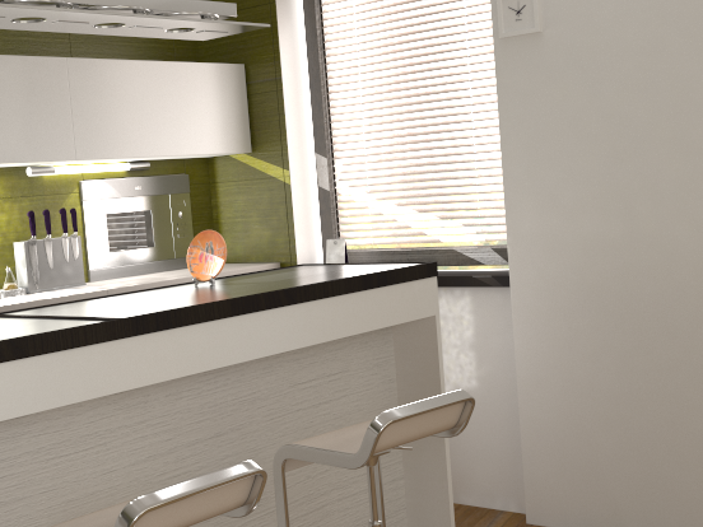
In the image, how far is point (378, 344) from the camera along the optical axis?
423 cm

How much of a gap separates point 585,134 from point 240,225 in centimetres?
201

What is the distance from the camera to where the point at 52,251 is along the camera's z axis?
4843mm

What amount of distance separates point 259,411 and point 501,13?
73.3 inches

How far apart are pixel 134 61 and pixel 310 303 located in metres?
1.88

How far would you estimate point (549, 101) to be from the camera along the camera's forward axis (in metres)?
4.37

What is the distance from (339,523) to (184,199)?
2.16 metres

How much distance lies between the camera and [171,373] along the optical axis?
3164 millimetres

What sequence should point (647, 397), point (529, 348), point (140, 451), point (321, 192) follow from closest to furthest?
point (140, 451)
point (647, 397)
point (529, 348)
point (321, 192)

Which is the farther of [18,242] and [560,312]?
[18,242]

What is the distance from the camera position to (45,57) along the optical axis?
4.61 m

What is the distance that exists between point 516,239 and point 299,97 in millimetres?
1493

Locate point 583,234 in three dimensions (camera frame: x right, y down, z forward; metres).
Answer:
(0.89, -0.11, 4.34)

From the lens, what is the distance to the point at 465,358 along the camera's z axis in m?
4.88

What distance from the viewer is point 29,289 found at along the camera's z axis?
15.6 feet

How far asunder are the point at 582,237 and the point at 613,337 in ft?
1.31

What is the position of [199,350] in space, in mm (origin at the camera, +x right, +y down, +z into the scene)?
(-439, 251, 3246)

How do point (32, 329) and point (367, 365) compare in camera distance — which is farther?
point (367, 365)

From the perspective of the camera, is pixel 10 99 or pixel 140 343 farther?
pixel 10 99

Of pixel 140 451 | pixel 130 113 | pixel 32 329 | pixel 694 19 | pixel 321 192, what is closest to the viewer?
pixel 32 329

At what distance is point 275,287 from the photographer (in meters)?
3.67

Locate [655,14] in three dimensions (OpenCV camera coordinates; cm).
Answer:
(109, -89, 407)

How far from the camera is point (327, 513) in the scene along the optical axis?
3.99 metres
